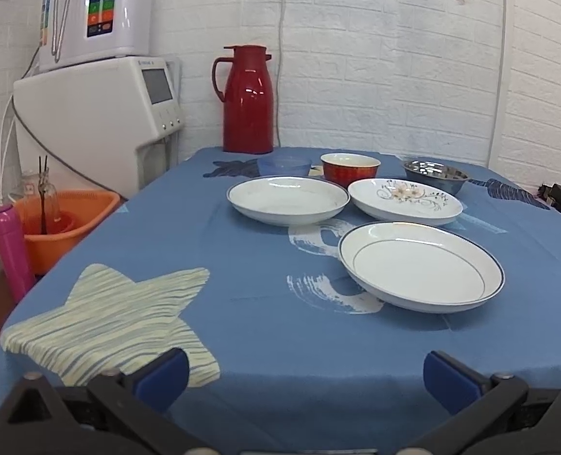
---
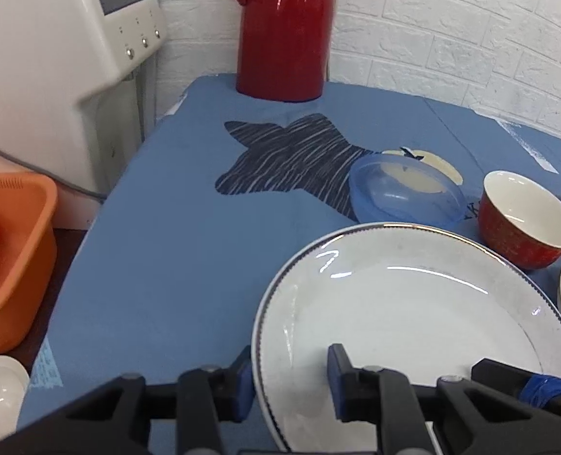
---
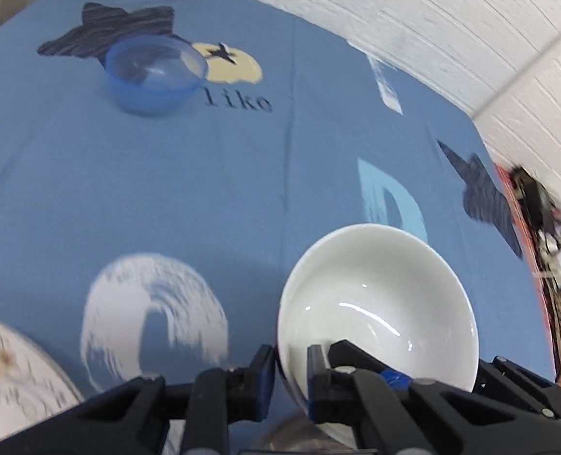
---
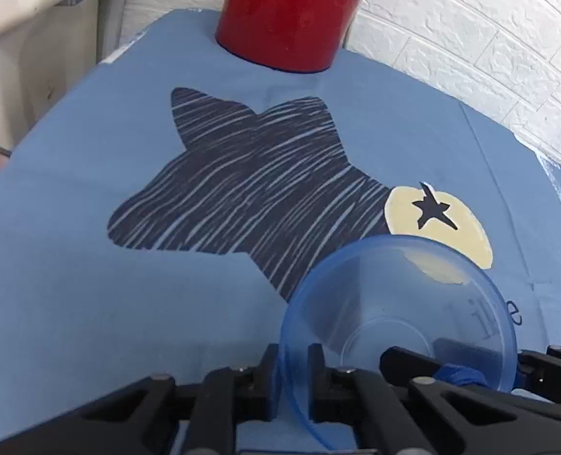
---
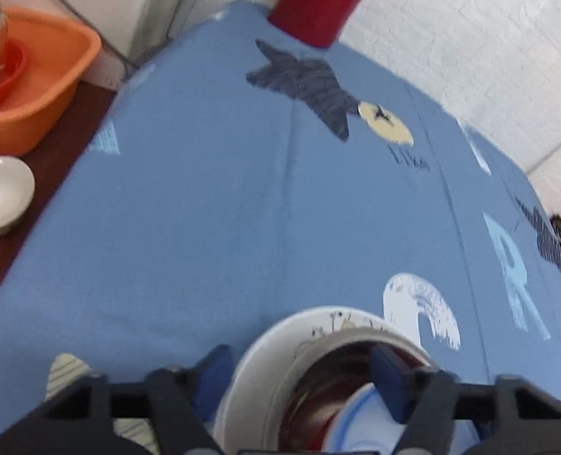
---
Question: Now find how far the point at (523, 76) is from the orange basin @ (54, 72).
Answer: approximately 99.4 centimetres

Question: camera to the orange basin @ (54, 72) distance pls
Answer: approximately 50.5 centimetres

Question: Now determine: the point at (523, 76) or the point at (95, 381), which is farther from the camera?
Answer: the point at (523, 76)

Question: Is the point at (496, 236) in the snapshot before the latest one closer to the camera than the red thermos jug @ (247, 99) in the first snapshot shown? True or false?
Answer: true

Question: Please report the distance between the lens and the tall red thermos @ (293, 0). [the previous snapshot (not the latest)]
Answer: approximately 30.0 centimetres

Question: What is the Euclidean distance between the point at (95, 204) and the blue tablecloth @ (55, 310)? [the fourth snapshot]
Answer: approximately 6.8 centimetres

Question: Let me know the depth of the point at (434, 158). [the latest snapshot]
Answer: approximately 55.2 centimetres

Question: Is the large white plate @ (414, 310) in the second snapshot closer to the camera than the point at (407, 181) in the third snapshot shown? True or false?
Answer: true

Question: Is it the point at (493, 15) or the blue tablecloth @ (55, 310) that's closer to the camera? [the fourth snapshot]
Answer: the blue tablecloth @ (55, 310)

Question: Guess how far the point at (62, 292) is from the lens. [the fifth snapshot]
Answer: approximately 19.5 centimetres

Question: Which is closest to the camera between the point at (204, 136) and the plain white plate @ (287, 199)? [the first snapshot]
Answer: the plain white plate @ (287, 199)

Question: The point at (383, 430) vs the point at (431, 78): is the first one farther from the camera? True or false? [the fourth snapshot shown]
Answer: false

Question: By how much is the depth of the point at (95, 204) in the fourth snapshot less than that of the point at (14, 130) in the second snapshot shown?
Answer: 21.4 centimetres

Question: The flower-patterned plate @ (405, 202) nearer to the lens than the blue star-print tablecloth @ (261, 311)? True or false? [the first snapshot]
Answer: false

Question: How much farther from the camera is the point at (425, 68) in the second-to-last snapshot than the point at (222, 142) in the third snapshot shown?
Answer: 9.1 centimetres

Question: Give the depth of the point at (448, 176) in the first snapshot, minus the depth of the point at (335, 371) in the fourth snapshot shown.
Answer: 58.6 centimetres

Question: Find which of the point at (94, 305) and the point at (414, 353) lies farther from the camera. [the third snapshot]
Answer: the point at (94, 305)

